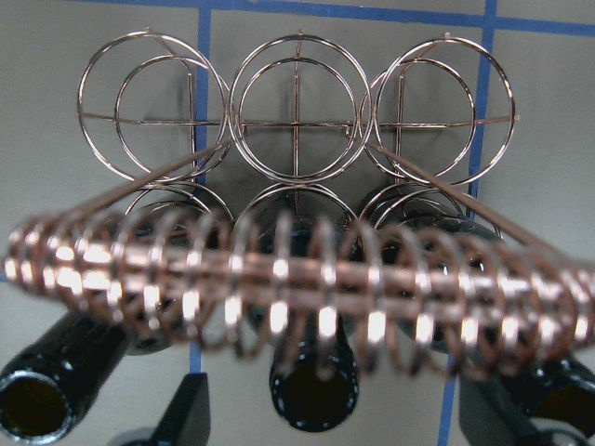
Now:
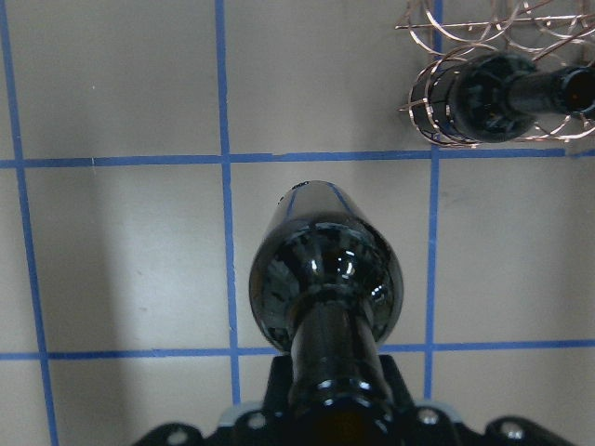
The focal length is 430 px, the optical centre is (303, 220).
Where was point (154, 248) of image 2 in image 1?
out of view
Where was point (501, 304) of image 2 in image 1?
out of view
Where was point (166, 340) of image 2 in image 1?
out of view
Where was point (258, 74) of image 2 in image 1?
out of view
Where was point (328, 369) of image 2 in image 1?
moved
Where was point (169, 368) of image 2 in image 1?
out of view
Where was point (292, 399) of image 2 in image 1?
on the gripper
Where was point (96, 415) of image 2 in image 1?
out of view
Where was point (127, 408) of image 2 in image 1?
out of view
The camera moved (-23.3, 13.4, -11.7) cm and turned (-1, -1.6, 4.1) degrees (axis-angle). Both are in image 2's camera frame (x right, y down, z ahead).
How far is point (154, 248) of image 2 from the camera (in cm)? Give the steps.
Same point in image 1: out of view, so can't triangulate
Depth by eye ~ 51.7 cm
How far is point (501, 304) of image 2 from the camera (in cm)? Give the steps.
Same point in image 1: out of view, so can't triangulate
Depth by eye ~ 53.1 cm
